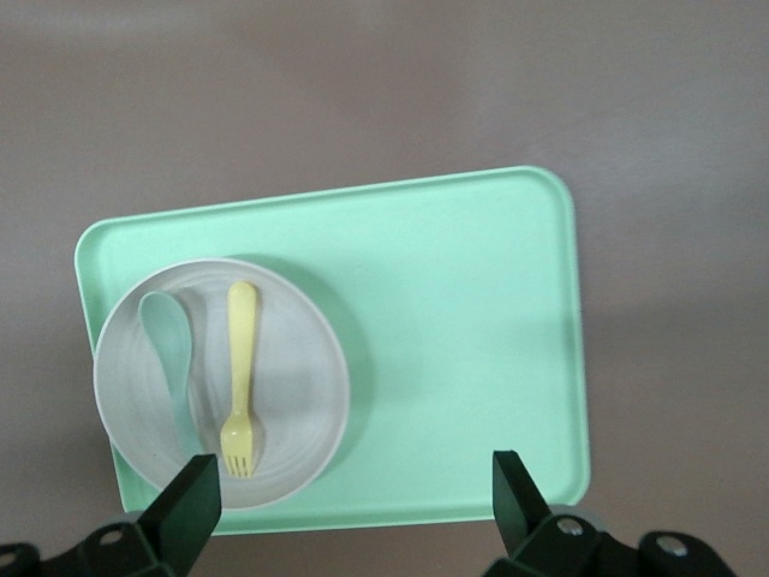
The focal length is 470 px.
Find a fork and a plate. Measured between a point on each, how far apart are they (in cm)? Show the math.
Fork: at (242, 435), depth ≈ 36.3 cm
Plate: at (300, 397), depth ≈ 36.5 cm
Difference in the image plane ≈ 5.5 cm
Depth difference = 36.5 - 36.3 = 0.2 cm
Total distance = sqrt(difference in the image plane^2 + depth difference^2) = sqrt(5.5^2 + 0.2^2) = 5.5 cm
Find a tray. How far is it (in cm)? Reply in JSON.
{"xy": [441, 279], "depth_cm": 34.8}
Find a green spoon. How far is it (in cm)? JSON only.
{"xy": [161, 313], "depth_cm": 34.5}
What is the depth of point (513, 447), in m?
0.361
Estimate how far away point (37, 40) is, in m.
0.350
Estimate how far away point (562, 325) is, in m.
0.346
